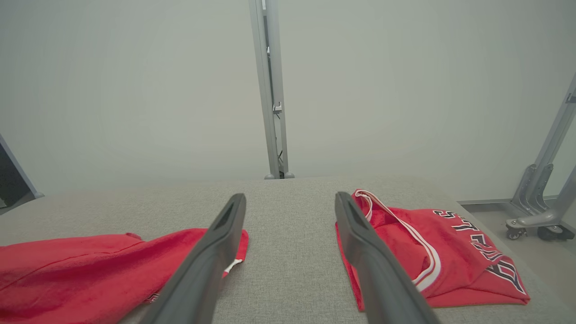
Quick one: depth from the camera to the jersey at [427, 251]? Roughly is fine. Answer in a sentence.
From where the picture was taken, the jersey at [427, 251] is about 257 mm away.
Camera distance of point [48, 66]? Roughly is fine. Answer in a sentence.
Point [48, 66] sits 665 mm from the camera.
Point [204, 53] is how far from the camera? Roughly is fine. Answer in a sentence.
The depth of point [204, 53] is 663 mm.
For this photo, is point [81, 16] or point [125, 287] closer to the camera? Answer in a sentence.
Comparing point [81, 16] and point [125, 287], the smaller distance from the camera belongs to point [125, 287].
